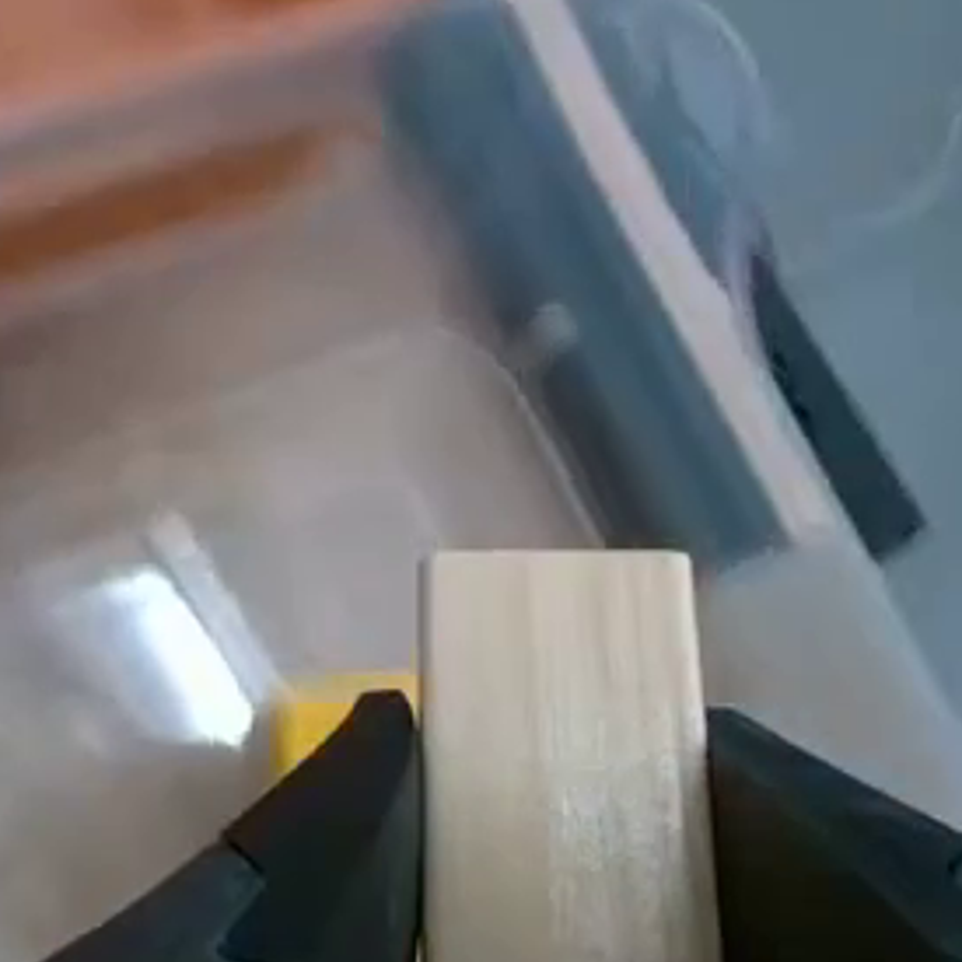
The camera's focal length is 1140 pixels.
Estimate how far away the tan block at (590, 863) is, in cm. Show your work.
Physical size ≈ 2.3 cm
Edges: (428, 868), (711, 861)
Apparent size = √((711 - 428)² + (868 - 861)²) = 283 px
Distance = focal length × physical size / apparent size = 1140 × 2.3 / 283 = 9.3 cm
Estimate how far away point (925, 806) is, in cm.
15.9
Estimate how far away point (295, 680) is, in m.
0.184
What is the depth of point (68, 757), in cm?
17.2
